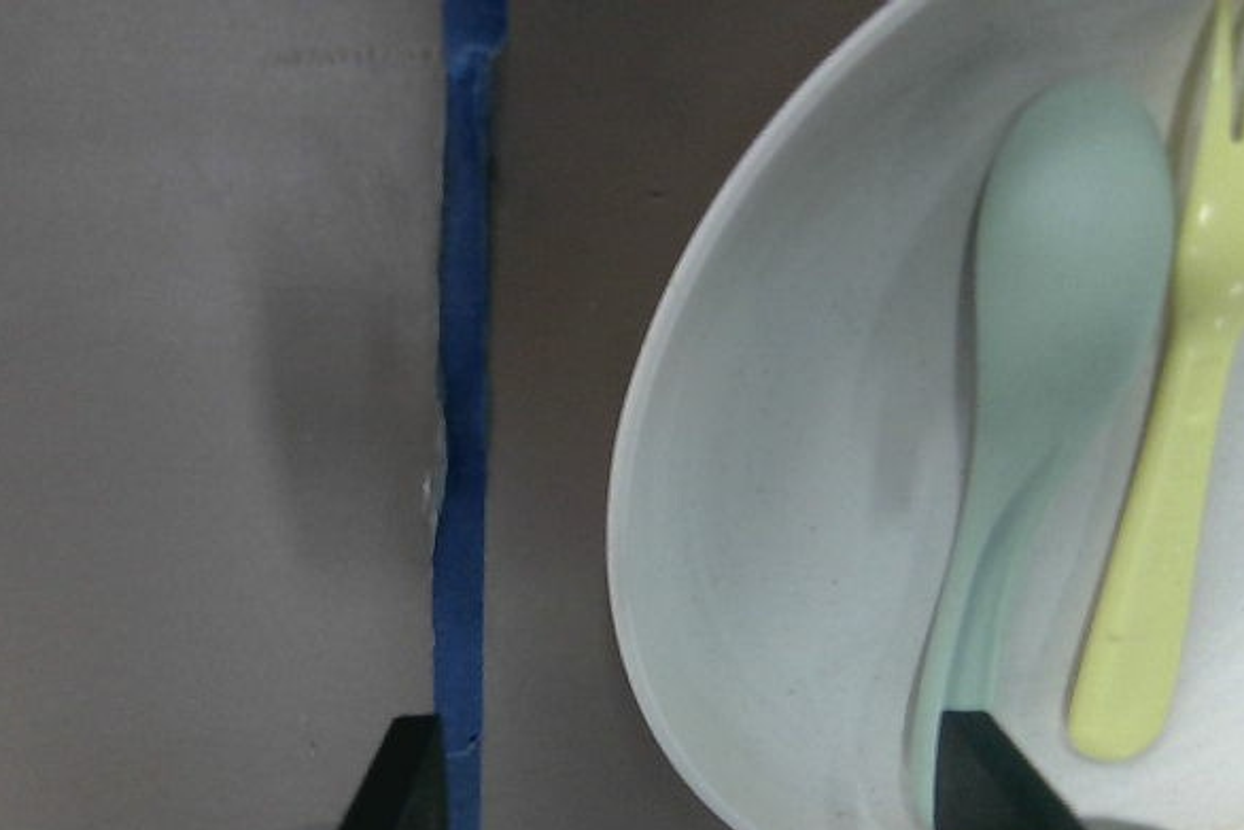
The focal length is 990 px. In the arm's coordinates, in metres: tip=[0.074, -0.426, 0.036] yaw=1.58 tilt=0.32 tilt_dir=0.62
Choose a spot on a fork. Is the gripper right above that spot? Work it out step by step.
Fork: at (1228, 266)
Spot straight below the gripper: (663, 668)
Error right in the image ≈ 0.103 m
Error up in the image ≈ 0.064 m
Image right, in the arm's axes = (cos(yaw), sin(yaw)) = (cos(1.58), sin(1.58)) = (-0.009, 1.000)
Image up, in the arm's axes = (-sin(yaw), cos(yaw)) = (-1.000, -0.009)
Move = error right × image right + error up × image up = 0.103 × (-0.009, 1.000) + 0.064 × (-1.000, -0.009) = (-0.065, 0.102) m
Target = tip + move = (0.074, -0.426) + (-0.065, 0.102) = (0.009, -0.324) m
Length of the move = √((-0.065)² + 0.102²) = 0.121 m
Lined up (within 0.02 m)? 0.121 ≥ 0.02, so no
